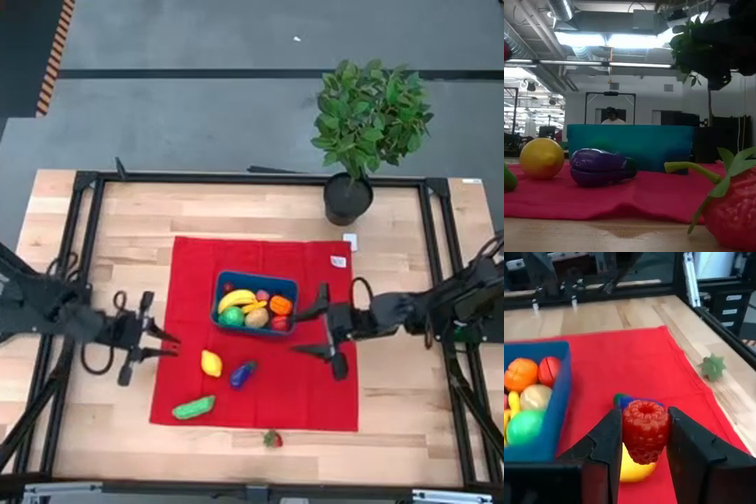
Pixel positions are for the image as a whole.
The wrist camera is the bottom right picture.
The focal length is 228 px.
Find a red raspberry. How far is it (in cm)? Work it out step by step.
Pixel: (644, 431)
Edge pixels: (646, 401), (646, 463)
Size in the image = 463 - 401 = 62 px
Physical size ≈ 2.5 cm
Distance = focal length * physical size / size in the image = 228 * 2.5 / 62 = 9.2 cm
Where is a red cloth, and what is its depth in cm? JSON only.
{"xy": [670, 372], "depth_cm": 36.7}
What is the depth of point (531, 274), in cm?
30.9
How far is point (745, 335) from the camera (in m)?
2.211
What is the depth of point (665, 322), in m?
0.526
